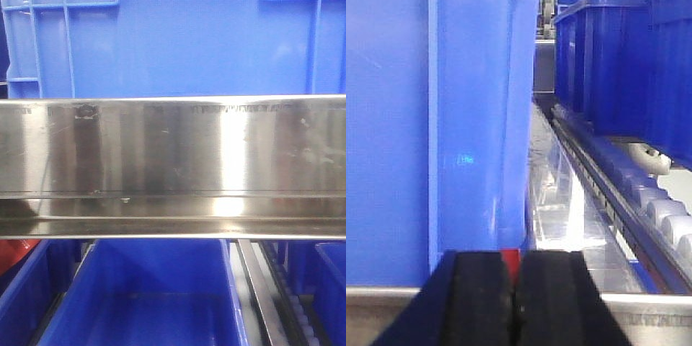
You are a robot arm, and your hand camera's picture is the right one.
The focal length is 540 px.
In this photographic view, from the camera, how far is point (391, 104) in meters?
0.193

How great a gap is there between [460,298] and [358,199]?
0.127 meters

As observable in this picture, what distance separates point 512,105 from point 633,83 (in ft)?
1.373

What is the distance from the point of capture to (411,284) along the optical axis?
0.220 meters

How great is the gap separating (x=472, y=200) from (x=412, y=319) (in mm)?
139

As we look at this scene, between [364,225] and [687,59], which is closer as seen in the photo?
[364,225]

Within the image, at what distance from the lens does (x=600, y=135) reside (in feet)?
2.036

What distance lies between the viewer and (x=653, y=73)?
22.23 inches

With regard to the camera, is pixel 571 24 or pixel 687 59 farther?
pixel 571 24

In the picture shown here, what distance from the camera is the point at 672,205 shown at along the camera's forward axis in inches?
14.78

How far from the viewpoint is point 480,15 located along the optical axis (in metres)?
0.196

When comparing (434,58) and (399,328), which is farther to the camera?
(434,58)

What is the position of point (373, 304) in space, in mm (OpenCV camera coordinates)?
(-57, 51, 215)

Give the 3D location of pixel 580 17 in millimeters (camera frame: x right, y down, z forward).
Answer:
(78, -200, 689)

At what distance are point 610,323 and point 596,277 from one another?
19.4 cm

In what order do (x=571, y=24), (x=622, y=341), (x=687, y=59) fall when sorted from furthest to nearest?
(x=571, y=24) → (x=687, y=59) → (x=622, y=341)

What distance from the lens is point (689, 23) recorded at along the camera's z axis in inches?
18.41

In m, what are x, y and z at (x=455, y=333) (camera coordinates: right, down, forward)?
(-0.010, 0.024, 0.085)

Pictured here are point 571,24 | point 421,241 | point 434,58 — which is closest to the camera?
point 434,58

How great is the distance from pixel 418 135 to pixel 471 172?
0.030 m

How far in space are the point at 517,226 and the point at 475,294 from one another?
0.480ft

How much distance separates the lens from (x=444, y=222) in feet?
0.720

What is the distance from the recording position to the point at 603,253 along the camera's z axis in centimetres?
31.3
